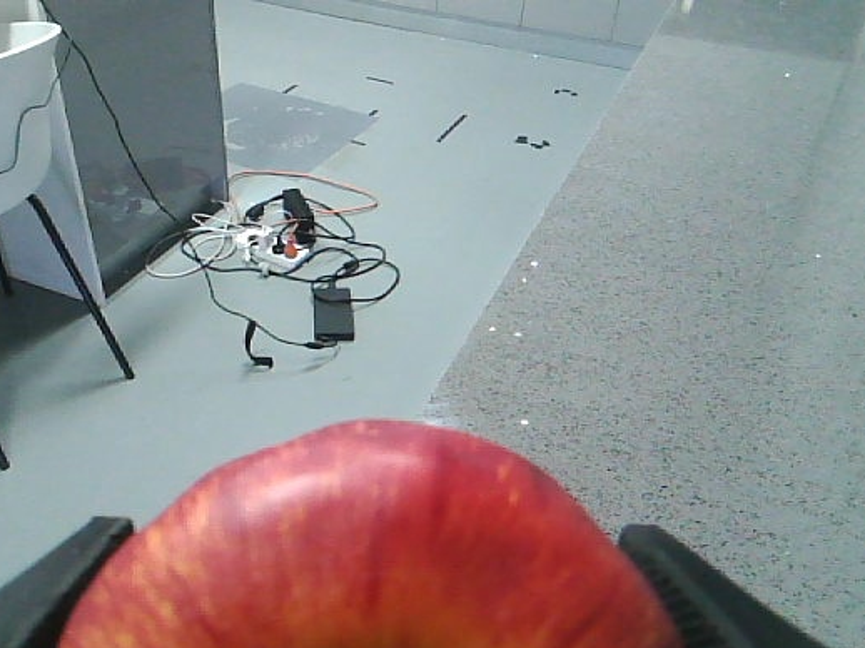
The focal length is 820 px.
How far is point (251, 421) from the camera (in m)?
1.855
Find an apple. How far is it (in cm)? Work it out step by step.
Position in the image: (376, 610)
Edge pixels: (74, 611), (665, 611)
Apparent span = 665 - 74 = 591 px
Physical span ≈ 6.7 cm
Distance from the camera = focal length * physical span / apparent span = 820 * 6.7 / 591 = 9.3 cm
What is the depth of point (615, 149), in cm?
101.1
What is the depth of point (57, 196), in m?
1.953
